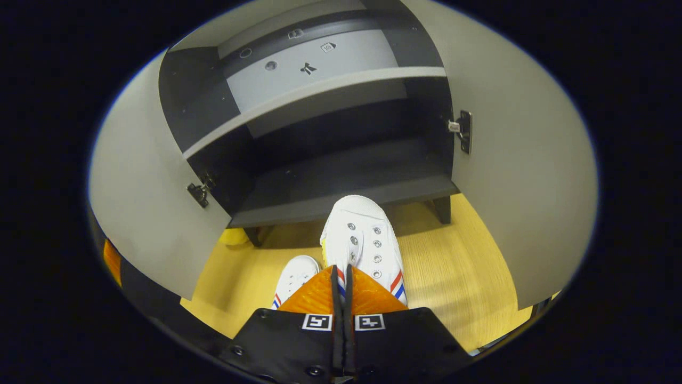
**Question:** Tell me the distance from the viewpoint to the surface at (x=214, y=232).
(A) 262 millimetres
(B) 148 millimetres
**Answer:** (A)

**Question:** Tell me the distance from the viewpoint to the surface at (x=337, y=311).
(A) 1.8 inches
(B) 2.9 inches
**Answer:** (B)

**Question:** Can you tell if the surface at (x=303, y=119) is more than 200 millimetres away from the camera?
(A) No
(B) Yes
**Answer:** (B)

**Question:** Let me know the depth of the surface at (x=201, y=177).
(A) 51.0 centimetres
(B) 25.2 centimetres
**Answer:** (B)

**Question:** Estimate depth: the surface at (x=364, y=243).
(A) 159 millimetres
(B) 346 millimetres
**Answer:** (A)

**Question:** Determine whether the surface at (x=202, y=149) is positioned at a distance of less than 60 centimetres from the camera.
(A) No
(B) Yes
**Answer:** (B)

